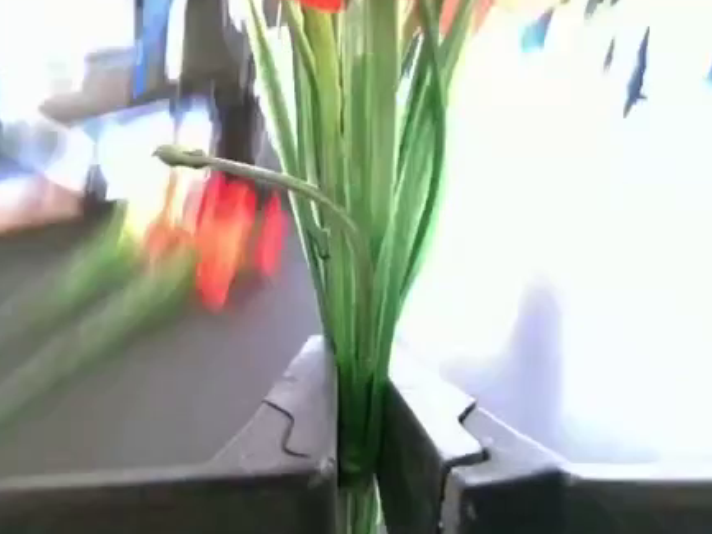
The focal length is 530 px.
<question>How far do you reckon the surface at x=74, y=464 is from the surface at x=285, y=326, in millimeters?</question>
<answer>155mm</answer>
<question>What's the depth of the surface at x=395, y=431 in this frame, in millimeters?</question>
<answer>78mm</answer>
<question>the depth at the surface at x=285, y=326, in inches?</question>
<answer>14.8in</answer>
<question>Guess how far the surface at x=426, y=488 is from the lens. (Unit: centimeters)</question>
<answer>6.6cm</answer>
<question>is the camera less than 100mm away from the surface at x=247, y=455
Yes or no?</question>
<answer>yes</answer>
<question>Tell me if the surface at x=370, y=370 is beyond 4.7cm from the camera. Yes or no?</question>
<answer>yes</answer>
